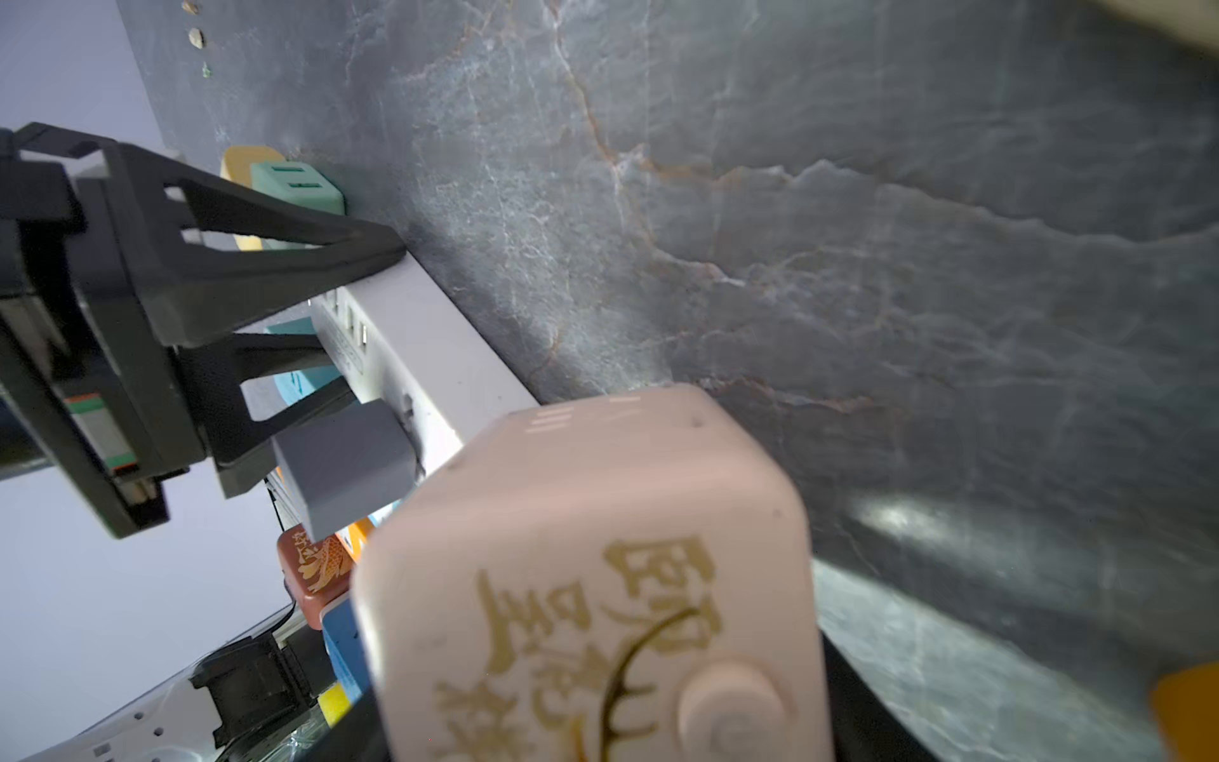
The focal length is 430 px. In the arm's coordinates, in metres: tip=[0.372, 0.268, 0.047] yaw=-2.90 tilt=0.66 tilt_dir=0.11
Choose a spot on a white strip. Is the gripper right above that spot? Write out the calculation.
White strip: at (427, 331)
Where the gripper would land: (686, 529)
Offset right in the picture ≈ -0.096 m
Offset up in the picture ≈ 0.040 m
Picture right, in the arm's axes = (cos(yaw), sin(yaw)) = (cos(-2.90), sin(-2.90)) = (-0.971, -0.239)
Picture up, in the arm's axes = (-sin(yaw), cos(yaw)) = (0.239, -0.971)
Move = offset right × picture right + offset up × picture up = -0.096 × (-0.971, -0.239) + 0.040 × (0.239, -0.971) = (0.103, -0.016) m
Goal = tip + move = (0.372, 0.268) + (0.103, -0.016) = (0.475, 0.252) m
Length of the move = √(0.103² + (-0.016)²) = 0.104 m
Lined up (within 0.02 m)? 0.104 ≥ 0.02, so no
